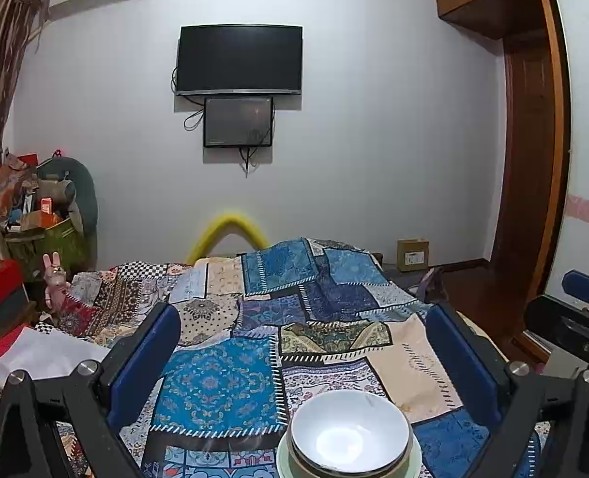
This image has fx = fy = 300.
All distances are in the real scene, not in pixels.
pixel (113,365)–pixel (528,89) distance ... 2.62 m
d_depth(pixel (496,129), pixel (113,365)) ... 1.86 m
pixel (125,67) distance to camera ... 1.38 m
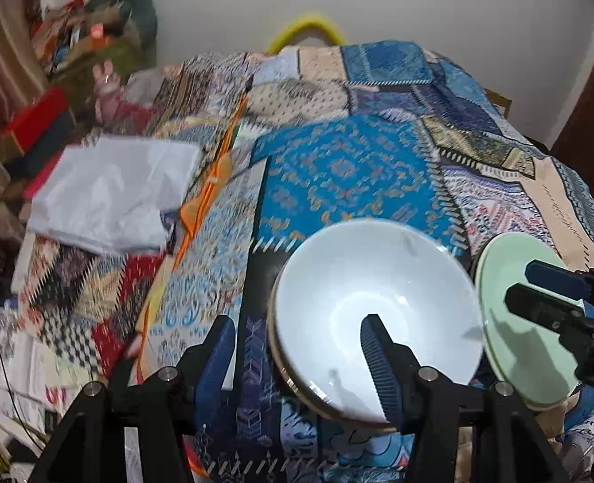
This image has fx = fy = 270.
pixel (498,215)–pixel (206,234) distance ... 0.36 m
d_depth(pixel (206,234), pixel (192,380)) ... 0.23 m
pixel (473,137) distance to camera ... 0.36 m
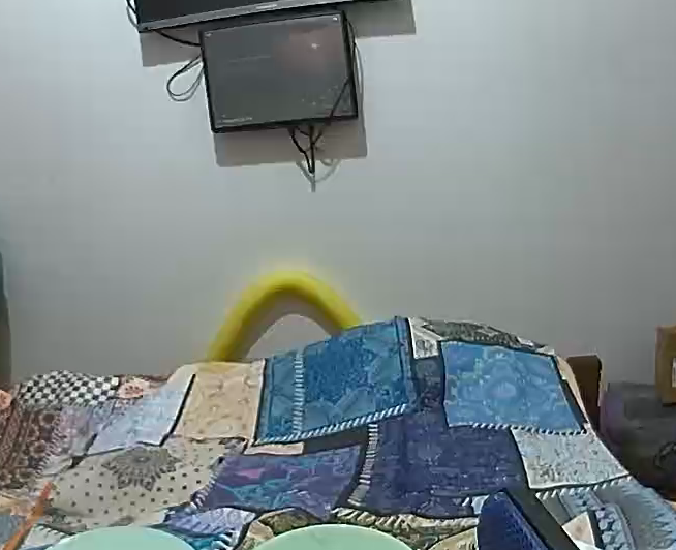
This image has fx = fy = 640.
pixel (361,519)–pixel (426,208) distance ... 1.21 m
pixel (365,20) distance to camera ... 1.64 m
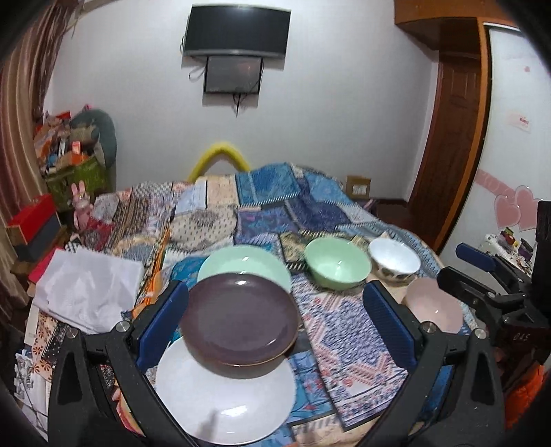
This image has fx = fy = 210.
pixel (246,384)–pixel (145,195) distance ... 0.95 m
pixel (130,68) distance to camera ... 0.97 m
